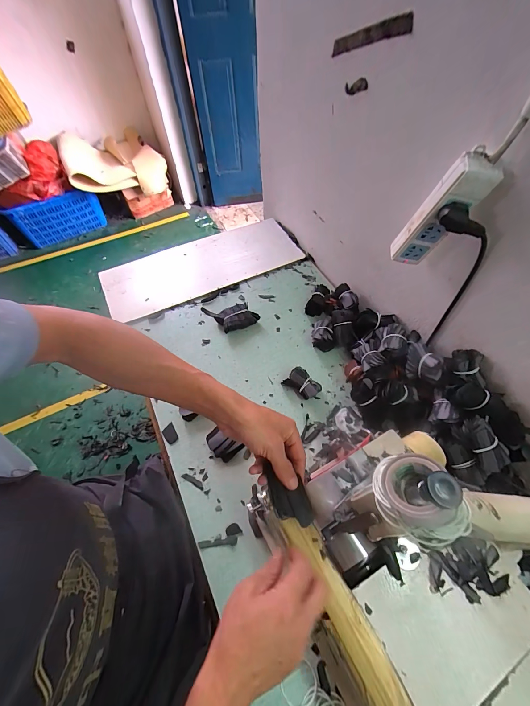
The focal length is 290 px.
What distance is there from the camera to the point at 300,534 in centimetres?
36.7

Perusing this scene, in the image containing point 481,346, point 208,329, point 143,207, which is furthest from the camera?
point 143,207

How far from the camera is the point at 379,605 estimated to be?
32.7 centimetres

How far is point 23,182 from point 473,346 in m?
2.217

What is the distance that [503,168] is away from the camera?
365 millimetres

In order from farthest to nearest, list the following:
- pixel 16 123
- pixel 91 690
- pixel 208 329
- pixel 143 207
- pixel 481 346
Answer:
pixel 143 207 → pixel 16 123 → pixel 208 329 → pixel 481 346 → pixel 91 690

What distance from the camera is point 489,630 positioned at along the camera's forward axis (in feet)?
1.037

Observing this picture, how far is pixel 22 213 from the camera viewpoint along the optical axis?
5.679 feet

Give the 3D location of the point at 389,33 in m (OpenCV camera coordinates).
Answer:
(0.196, -0.505, 0.465)

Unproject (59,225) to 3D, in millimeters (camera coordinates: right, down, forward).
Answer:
(-1291, -800, 1852)

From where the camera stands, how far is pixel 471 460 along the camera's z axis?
1.538ft

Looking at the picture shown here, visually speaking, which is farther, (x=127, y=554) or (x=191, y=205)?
(x=191, y=205)

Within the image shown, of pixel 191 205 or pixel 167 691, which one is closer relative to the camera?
pixel 167 691

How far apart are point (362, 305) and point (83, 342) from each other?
60.7cm

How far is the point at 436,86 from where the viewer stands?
49.0 centimetres

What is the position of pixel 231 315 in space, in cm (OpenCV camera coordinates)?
(-7.9, -8.8, 69.6)

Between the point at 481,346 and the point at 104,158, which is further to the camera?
the point at 104,158

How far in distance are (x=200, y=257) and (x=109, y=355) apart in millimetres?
569

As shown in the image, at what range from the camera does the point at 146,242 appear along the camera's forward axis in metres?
1.911

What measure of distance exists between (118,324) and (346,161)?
0.681 meters

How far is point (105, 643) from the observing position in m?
0.288

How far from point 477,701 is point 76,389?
1.600 m

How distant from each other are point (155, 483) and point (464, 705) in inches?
18.11
